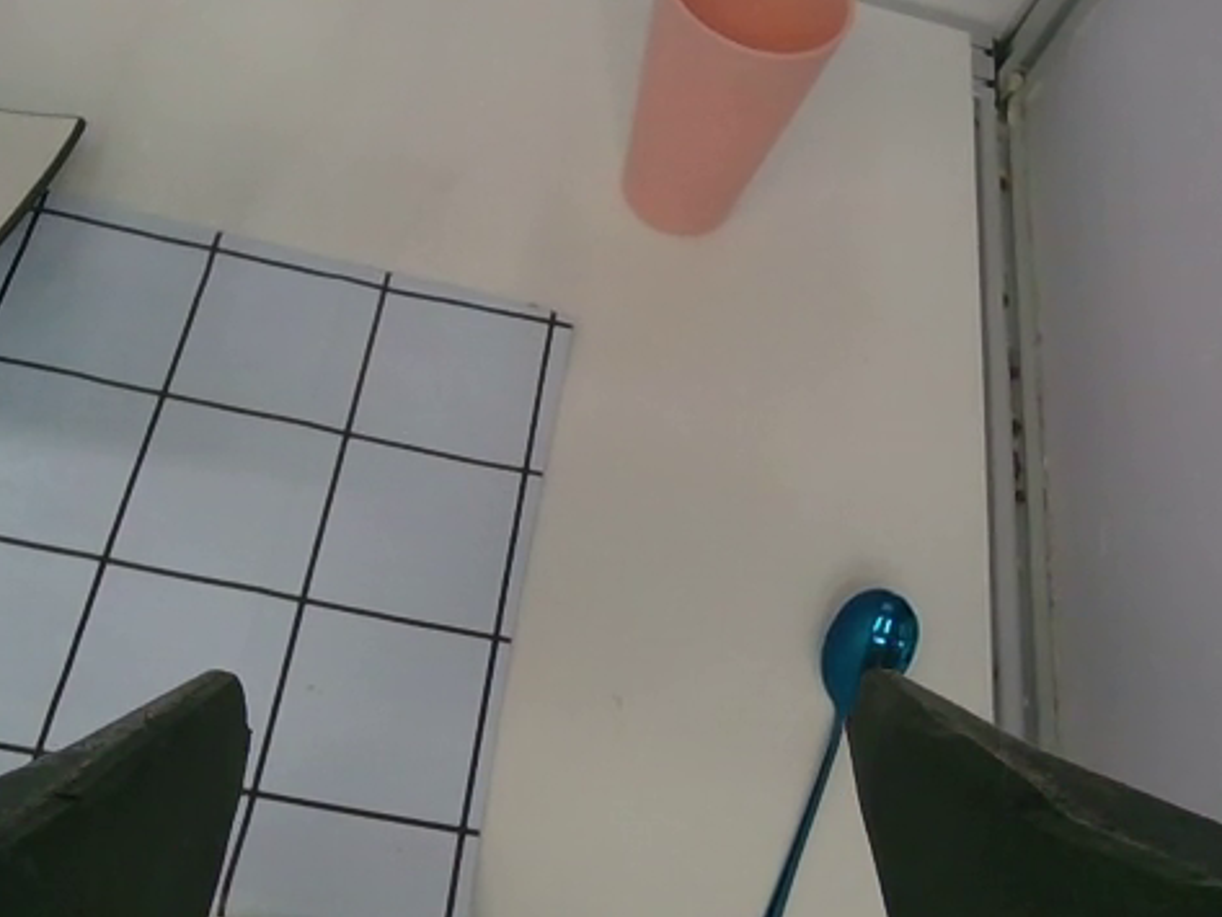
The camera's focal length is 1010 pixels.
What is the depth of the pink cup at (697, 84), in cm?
46.7
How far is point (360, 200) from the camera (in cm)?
50.7
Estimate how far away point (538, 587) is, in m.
0.446
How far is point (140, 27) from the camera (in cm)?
52.4
